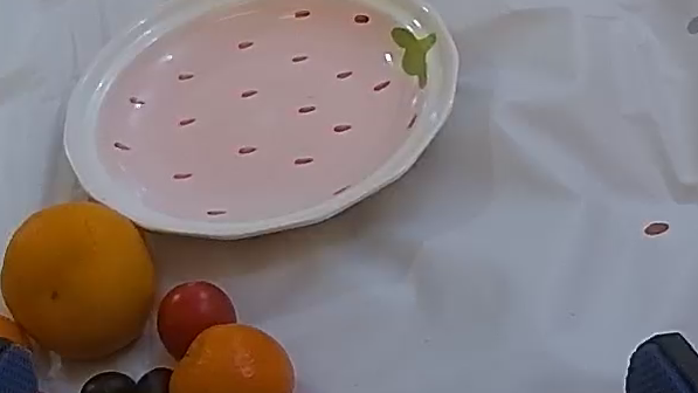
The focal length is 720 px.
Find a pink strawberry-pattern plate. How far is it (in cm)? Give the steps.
Location: (128, 179)
Endpoints: (67, 155), (459, 53)
Size in pixels = √((459 - 67)² + (155 - 53)²) = 405 px
Actual size ≈ 19.5 cm
Distance from the camera = focal length · actual size / size in pixels = 720 · 19.5 / 405 = 34.7 cm
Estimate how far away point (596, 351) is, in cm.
21.9
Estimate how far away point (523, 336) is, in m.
0.232
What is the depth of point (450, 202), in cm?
29.8
